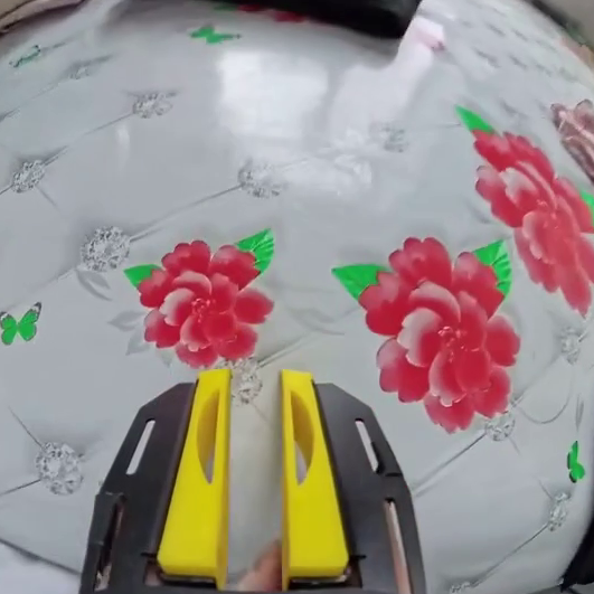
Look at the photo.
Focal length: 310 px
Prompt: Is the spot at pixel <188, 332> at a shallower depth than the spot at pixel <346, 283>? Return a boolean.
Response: true

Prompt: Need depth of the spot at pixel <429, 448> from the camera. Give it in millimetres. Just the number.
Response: 186

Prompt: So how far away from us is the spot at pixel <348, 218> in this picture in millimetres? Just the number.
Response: 229

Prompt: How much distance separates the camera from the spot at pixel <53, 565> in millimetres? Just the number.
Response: 112

